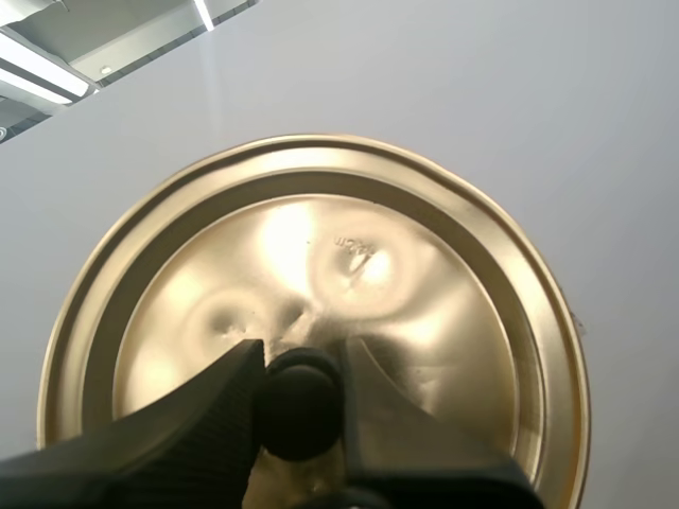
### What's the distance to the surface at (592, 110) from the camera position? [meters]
About 0.354 meters.

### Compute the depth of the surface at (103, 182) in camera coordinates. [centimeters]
About 34.5 centimeters.

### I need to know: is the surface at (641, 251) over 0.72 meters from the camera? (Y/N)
N.

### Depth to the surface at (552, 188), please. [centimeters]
About 35.6 centimeters.

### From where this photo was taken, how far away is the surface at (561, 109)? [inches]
About 13.9 inches.

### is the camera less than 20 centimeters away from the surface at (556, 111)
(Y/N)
N.

